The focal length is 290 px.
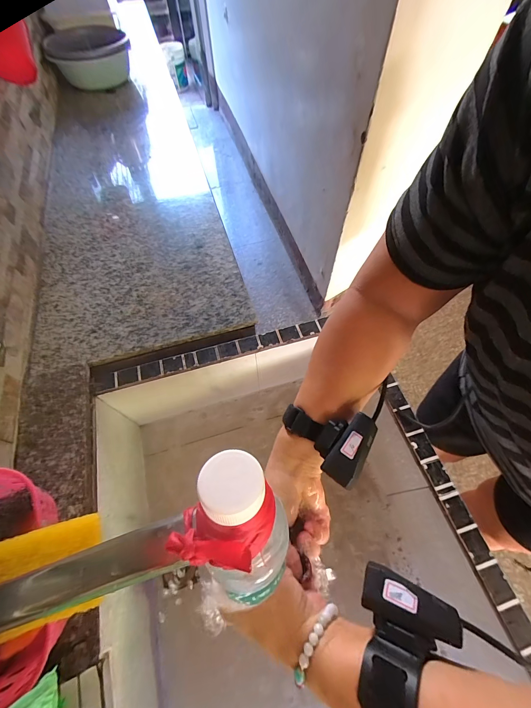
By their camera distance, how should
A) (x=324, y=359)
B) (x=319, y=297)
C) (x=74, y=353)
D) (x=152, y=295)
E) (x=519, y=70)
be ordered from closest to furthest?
(x=519, y=70) < (x=324, y=359) < (x=74, y=353) < (x=152, y=295) < (x=319, y=297)

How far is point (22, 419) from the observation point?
0.473m

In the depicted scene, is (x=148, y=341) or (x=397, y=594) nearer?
(x=397, y=594)

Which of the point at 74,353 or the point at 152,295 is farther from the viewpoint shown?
the point at 152,295

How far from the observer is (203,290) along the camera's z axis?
617 millimetres

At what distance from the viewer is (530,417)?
0.210m

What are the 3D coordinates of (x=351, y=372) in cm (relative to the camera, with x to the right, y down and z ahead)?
(9.0, 2.0, 30.8)

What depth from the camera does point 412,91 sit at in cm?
72.4

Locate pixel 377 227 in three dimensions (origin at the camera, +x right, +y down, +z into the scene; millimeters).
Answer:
(408, -461, 1064)

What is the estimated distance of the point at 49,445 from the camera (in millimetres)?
450

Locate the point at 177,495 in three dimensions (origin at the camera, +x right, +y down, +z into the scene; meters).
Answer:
(-0.181, 0.291, 0.605)

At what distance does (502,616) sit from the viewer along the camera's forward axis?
14.28 inches

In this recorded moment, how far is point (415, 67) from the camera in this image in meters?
0.676

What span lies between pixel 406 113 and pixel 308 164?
0.661 metres

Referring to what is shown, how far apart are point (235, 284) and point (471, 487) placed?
3.784 ft

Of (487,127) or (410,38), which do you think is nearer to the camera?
(487,127)

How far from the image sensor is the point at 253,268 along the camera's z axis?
1.791m

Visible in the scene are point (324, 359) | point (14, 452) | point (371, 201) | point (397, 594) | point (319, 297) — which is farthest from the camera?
point (319, 297)

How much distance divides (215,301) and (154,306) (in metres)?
0.124

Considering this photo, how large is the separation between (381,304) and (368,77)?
0.777 metres

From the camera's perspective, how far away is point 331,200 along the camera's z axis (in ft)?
3.688

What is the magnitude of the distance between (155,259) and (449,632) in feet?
2.393

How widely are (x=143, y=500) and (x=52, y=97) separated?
4.702 feet
